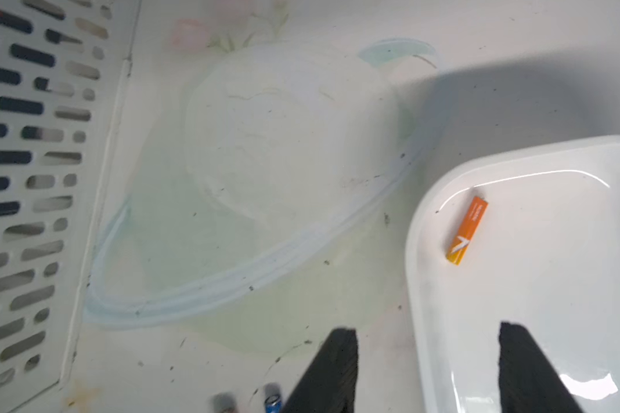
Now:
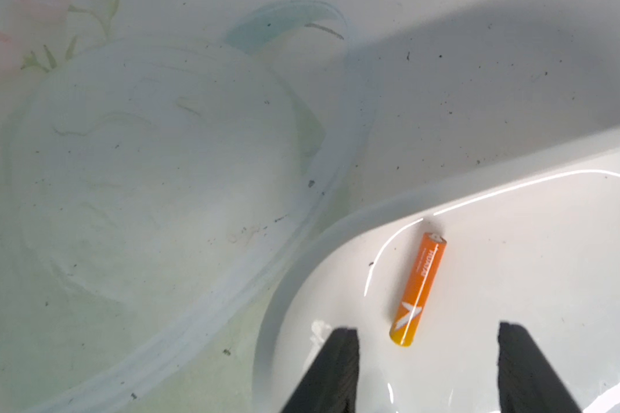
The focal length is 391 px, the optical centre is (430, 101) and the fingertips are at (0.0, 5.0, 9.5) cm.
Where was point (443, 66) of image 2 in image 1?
[496, 95]
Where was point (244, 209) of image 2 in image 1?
[354, 166]
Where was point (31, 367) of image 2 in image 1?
[172, 260]
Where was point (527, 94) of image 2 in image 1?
[544, 120]
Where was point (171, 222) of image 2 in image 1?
[301, 168]
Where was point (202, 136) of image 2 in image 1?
[332, 114]
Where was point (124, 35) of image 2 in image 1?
[288, 38]
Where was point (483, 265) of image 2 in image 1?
[508, 220]
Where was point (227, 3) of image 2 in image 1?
[363, 32]
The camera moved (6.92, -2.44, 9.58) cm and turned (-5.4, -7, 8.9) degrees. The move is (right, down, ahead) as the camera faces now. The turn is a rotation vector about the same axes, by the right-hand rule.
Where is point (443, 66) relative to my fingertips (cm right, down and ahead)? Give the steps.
Same point in image 1: (496, 95)
Lens distortion: small
With the camera's turn undone = (496, 95) rotated by (5.4, 7, -8.9) degrees = (542, 43)
Shift in x = 542 − 443 = 99 px
Pixels from centre = 542 − 430 = 112 px
Depth = (focal length × move right − pixels from centre × move ahead) ÷ shift = (391 × 6.92 − 112 × 9.58) ÷ 99 = (2705.72 − 1072.96) ÷ 99 = 1632.76 ÷ 99 = 16.5 cm
Right of the camera = (x − centre x) × depth ÷ focal length = (443 − 430) × 16.5 ÷ 391 = 0.5 cm
Down from the camera = (y − centre y) × depth ÷ focal length = (66 − 101) × 16.5 ÷ 391 = -1.5 cm
Offset = (right, down, depth) − fingertips = (0.5, -1.5, 16.5) − (0.0, 5.0, 9.5) = (0.5, -6.5, 7.0) cm
If I closed now, would that point be between the fingertips? no
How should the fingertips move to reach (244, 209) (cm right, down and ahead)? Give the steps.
Same point in image 1: (354, 166)
Lens distortion: small
With the camera's turn undone = (354, 166) rotated by (5.4, 7, -8.9) degrees = (411, 135)
Shift in x = 411 − 244 = 167 px
Pixels from centre = 411 − 430 = -19 px
Depth = (focal length × move right − pixels from centre × move ahead) ÷ shift = (391 × 6.92 − (-19) × 9.58) ÷ 167 = (2705.72 − (-182.02)) ÷ 167 = 2887.74 ÷ 167 = 17.3 cm
Right of the camera ≈ -8.2 cm
Down from the camera ≈ 4.5 cm
Offset = (right, down, depth) − fingertips = (-8.2, 4.5, 17.3) − (0.0, 5.0, 9.5) = (-8.2, -0.5, 7.8) cm
If I closed now, would that point be between the fingertips? no
